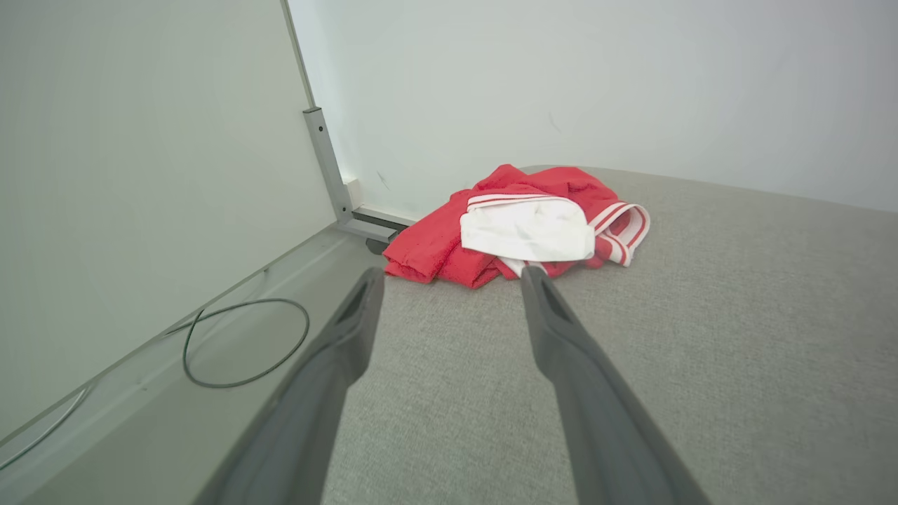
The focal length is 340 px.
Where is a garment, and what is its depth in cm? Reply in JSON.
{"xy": [519, 216], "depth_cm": 28.4}
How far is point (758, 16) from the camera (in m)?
0.431
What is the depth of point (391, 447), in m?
0.202
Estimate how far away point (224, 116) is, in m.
0.637
